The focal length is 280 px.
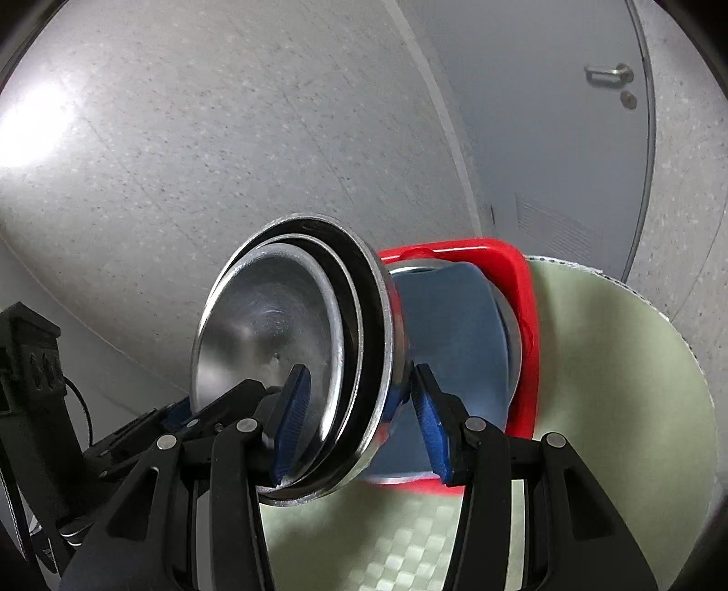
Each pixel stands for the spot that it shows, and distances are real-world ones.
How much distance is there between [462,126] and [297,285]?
127.2 cm

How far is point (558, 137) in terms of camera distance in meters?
0.626

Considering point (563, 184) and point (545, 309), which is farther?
point (563, 184)

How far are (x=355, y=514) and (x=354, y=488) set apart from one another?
0.031 m

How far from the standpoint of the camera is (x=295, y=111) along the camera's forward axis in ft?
3.056

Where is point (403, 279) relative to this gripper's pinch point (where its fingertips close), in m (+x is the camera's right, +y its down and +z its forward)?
(0.043, -0.057, 0.136)

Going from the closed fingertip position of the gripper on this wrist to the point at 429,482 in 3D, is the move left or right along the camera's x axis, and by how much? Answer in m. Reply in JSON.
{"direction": "right", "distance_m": 0.049}

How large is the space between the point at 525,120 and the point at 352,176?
2.453 ft

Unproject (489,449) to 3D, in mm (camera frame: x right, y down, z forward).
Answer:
(35, 40, 61)

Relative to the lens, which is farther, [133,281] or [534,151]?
[133,281]

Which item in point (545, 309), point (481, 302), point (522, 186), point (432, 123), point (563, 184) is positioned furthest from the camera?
point (432, 123)

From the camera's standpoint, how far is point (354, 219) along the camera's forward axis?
1.236 meters

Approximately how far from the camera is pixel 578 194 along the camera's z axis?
70.2cm

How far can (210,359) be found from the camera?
0.176 m

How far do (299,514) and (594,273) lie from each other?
0.455m

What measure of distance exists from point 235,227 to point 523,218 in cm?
131.6

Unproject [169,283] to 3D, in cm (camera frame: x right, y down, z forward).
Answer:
(-91.1, -8.6, 113.7)

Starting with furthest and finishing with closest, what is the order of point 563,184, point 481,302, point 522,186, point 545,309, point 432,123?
point 432,123
point 522,186
point 563,184
point 545,309
point 481,302

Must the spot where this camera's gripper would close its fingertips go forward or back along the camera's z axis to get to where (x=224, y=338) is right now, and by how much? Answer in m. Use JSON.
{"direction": "forward", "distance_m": 0.049}

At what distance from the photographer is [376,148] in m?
1.078

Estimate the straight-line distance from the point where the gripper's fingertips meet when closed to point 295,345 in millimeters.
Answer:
50

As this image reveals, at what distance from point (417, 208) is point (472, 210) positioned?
35.1 centimetres

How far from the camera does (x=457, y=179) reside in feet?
4.272

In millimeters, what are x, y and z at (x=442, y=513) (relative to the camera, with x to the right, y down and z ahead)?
(79, 198, 196)

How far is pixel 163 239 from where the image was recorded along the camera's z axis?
1015mm

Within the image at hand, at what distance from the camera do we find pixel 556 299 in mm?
262

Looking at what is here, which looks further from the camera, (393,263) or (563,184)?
(563,184)
